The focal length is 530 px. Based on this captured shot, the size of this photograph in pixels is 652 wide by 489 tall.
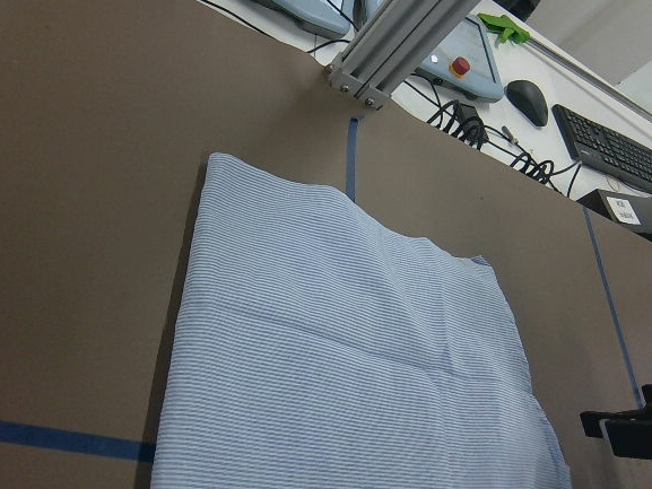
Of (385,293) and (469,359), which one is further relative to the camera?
(469,359)

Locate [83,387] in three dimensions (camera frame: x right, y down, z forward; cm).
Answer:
(-13.6, 8.0, 29.3)

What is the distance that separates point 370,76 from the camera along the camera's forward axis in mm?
530

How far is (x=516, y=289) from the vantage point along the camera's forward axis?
562mm

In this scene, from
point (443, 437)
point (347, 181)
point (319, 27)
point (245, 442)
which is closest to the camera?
point (245, 442)

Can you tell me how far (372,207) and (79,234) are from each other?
262 millimetres

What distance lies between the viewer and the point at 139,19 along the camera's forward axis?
0.445 metres

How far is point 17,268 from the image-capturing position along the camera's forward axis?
0.993 feet

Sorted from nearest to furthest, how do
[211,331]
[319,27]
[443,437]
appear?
1. [211,331]
2. [443,437]
3. [319,27]

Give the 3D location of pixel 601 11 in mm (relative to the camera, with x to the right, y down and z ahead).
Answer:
(1129, -954, 2144)

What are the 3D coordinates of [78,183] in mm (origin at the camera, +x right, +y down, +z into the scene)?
(-164, -41, 347)

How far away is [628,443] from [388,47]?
1.304 feet

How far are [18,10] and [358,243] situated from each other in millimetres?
312

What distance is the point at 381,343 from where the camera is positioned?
16.32 inches

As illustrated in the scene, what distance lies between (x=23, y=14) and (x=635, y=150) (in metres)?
1.255

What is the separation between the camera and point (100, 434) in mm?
287

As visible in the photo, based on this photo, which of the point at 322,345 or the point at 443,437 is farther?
the point at 443,437

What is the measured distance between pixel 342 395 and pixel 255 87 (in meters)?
0.287

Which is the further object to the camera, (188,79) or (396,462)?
(188,79)

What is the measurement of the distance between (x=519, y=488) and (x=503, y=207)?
0.317 metres

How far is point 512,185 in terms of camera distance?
26.03 inches

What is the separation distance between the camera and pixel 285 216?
0.426 meters

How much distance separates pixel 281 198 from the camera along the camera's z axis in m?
0.430
